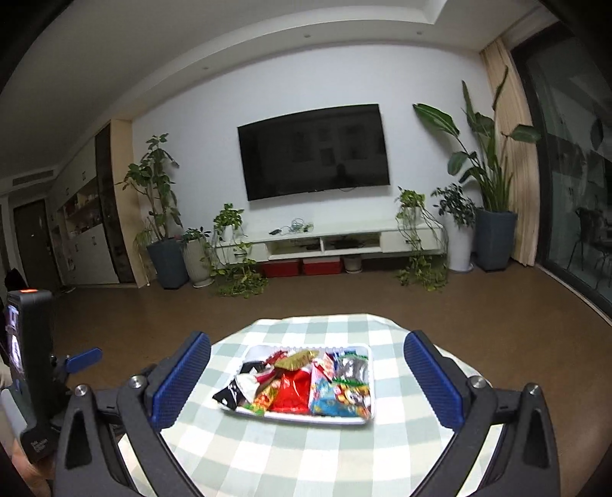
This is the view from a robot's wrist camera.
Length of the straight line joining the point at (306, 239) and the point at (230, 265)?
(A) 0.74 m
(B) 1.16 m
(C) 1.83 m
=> (A)
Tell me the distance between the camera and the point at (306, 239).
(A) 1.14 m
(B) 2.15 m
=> (B)
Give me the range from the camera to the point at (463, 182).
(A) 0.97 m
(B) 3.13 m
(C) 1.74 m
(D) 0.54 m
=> (C)
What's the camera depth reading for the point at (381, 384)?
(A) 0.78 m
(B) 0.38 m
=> (B)
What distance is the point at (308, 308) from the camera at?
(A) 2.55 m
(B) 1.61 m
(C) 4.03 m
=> (B)
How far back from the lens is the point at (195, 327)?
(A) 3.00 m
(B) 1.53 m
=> (B)
